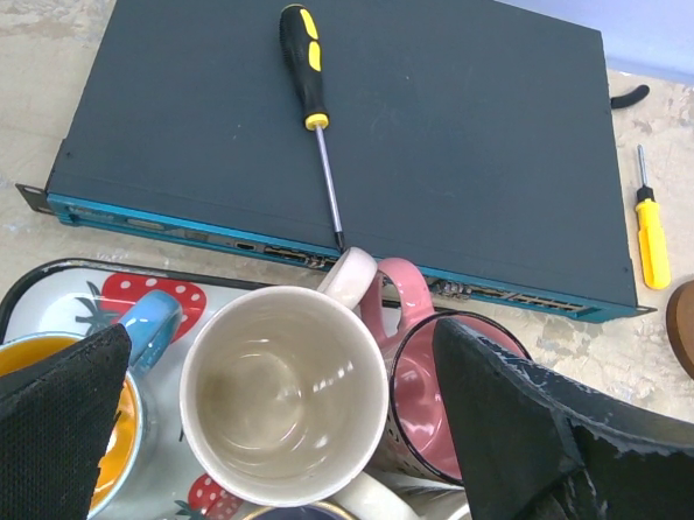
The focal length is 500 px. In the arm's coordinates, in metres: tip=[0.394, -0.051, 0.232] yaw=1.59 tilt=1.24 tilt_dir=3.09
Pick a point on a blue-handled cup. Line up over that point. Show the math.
Blue-handled cup: at (153, 318)
Going straight down, the gripper lands at: (235, 400)
Error right in the image ≈ -0.049 m
Error up in the image ≈ 0.031 m
Image right, in the arm's axes = (cos(yaw), sin(yaw)) = (cos(1.59), sin(1.59)) = (-0.019, 1.000)
Image up, in the arm's axes = (-sin(yaw), cos(yaw)) = (-1.000, -0.019)
Move = error right × image right + error up × image up = -0.049 × (-0.019, 1.000) + 0.031 × (-1.000, -0.019) = (-0.030, -0.050) m
Target = tip + move = (0.394, -0.051) + (-0.030, -0.050) = (0.364, -0.101) m
Distance to move = √((-0.030)² + (-0.050)²) = 0.058 m
Lined up before moving (within 0.02 m)? 0.058 ≥ 0.02, so no
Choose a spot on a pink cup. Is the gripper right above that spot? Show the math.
Pink cup: at (414, 452)
Going straight down, the gripper lands at: (235, 400)
Error right in the image ≈ 0.075 m
Error up in the image ≈ -0.032 m
Image right, in the arm's axes = (cos(yaw), sin(yaw)) = (cos(1.59), sin(1.59)) = (-0.019, 1.000)
Image up, in the arm's axes = (-sin(yaw), cos(yaw)) = (-1.000, -0.019)
Move = error right × image right + error up × image up = 0.075 × (-0.019, 1.000) + (-0.032) × (-1.000, -0.019) = (0.031, 0.076) m
Target = tip + move = (0.394, -0.051) + (0.031, 0.076) = (0.425, 0.025) m
Distance to move = √(0.031² + 0.076²) = 0.082 m
Lined up (within 0.02 m)? 0.082 ≥ 0.02, so no
